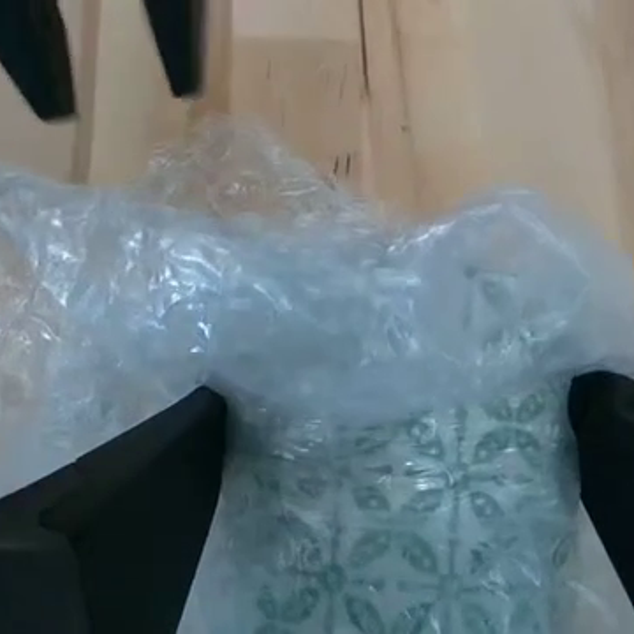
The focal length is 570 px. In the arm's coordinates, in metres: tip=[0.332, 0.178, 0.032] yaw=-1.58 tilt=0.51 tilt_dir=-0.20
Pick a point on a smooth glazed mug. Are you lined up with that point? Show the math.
Smooth glazed mug: pixel (393, 511)
Going straight down, the gripper lands at: (405, 416)
Error right in the picture ≈ -0.002 m
Error up in the picture ≈ -0.018 m
Picture right, in the arm's axes = (cos(yaw), sin(yaw)) = (cos(-1.58), sin(-1.58)) = (-0.009, -1.000)
Picture up, in the arm's axes = (-sin(yaw), cos(yaw)) = (1.000, -0.009)
Move = error right × picture right + error up × picture up = -0.002 × (-0.009, -1.000) + (-0.018) × (1.000, -0.009) = (-0.018, 0.002) m
Target = tip + move = (0.332, 0.178) + (-0.018, 0.002) = (0.314, 0.180) m
Length of the move = √((-0.018)² + 0.002²) = 0.018 m
Lined up (within 0.02 m)? 0.018 < 0.02, so yes
